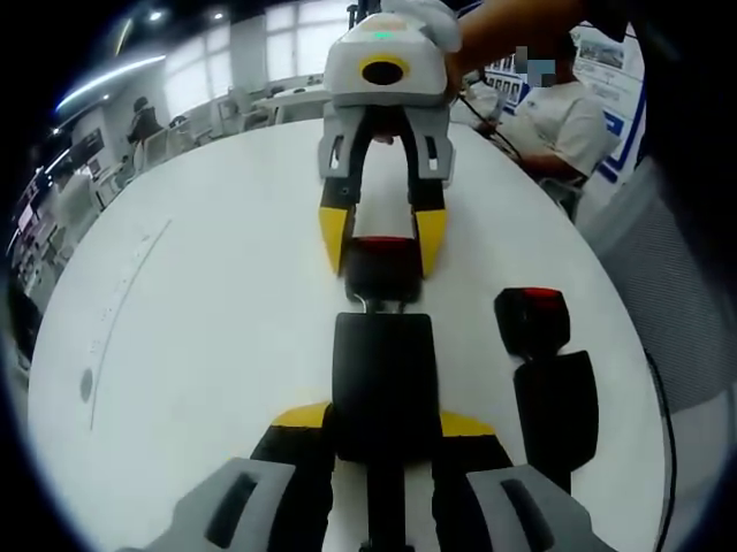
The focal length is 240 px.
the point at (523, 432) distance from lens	5 inches
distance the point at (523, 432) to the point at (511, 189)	13 inches
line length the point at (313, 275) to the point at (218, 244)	5 inches
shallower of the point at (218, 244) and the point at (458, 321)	The point at (458, 321)
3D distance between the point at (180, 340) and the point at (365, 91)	9 inches
